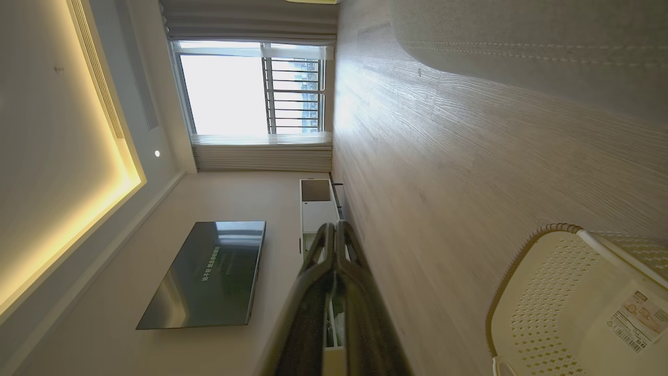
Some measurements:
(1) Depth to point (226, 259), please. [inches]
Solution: 84.2 in
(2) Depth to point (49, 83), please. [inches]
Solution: 78.3 in
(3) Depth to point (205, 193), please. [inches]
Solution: 127.2 in
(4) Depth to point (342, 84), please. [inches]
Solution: 111.0 in
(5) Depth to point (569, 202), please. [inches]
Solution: 18.3 in
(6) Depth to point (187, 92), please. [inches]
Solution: 133.8 in
